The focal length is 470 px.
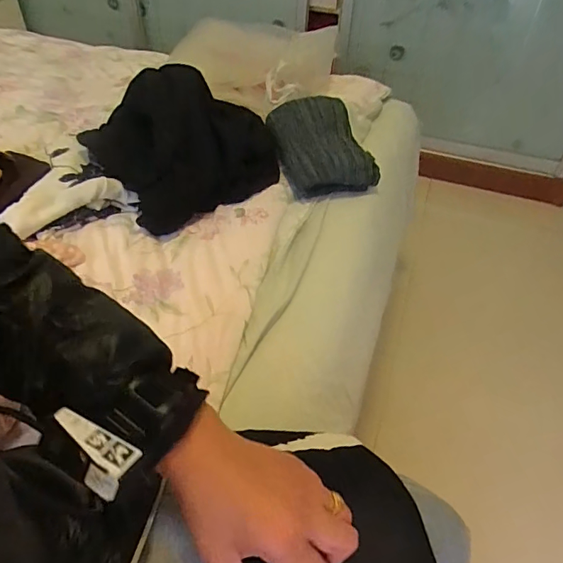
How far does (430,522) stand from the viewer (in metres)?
0.44

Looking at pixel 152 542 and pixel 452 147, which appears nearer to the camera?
pixel 152 542

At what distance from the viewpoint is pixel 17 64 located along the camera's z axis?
116.5 centimetres

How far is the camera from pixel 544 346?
2.02 meters

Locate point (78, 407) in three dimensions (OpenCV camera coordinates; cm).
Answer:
(-13.5, 8.4, 30.9)

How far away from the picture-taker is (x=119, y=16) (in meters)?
2.08

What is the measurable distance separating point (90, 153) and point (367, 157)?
500 mm

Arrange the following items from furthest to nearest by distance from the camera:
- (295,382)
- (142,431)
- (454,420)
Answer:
1. (454,420)
2. (295,382)
3. (142,431)

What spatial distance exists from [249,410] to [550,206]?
182.9cm

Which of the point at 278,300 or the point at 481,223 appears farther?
the point at 481,223

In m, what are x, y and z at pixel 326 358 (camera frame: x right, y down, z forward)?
(0.058, 0.099, 0.599)

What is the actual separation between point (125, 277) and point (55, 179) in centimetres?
24.5

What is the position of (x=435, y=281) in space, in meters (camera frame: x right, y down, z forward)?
(0.724, -0.002, 2.195)

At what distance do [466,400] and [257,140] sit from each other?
183.6 centimetres

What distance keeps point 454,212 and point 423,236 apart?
0.563ft

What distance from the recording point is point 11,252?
1.100 feet

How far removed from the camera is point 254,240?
0.71m

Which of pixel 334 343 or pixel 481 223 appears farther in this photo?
pixel 481 223

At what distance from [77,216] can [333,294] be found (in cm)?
40.7

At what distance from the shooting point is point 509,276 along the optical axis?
6.766 feet

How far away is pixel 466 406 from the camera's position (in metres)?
2.19

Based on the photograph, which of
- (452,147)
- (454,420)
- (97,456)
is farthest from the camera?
(454,420)

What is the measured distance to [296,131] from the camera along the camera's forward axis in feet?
2.71
